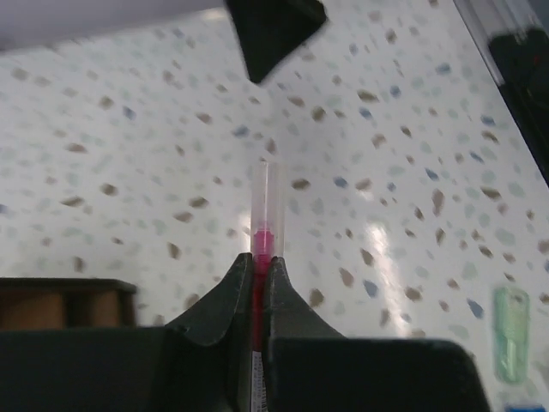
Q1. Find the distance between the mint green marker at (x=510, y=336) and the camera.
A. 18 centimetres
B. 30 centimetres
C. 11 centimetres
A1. B

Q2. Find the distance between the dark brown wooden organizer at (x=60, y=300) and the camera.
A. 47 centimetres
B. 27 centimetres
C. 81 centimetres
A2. B

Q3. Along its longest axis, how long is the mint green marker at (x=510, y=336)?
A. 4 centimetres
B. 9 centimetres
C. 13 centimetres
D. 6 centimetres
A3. B

